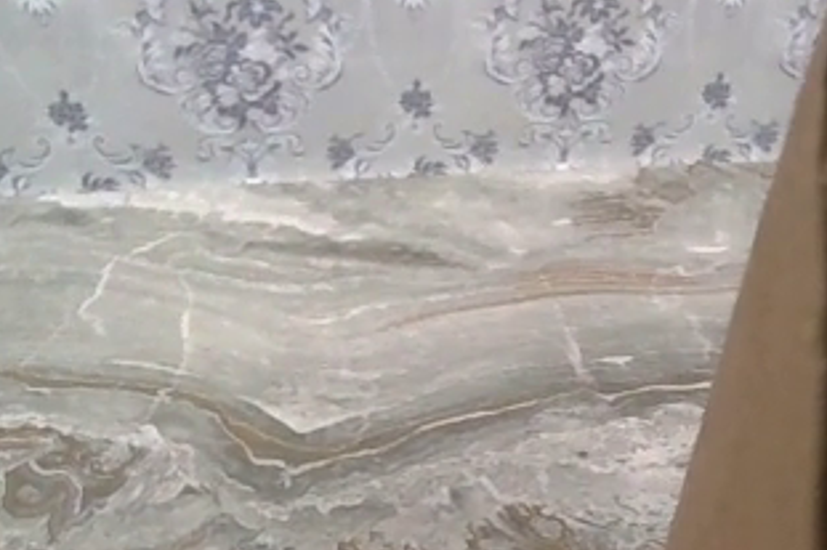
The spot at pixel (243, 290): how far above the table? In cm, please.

approx. 0.0 centimetres

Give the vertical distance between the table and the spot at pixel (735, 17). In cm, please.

approx. 4.4 centimetres

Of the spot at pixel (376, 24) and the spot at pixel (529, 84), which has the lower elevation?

the spot at pixel (529, 84)

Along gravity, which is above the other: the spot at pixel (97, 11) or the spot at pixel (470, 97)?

the spot at pixel (97, 11)

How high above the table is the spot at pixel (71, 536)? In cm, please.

approx. 0.0 centimetres

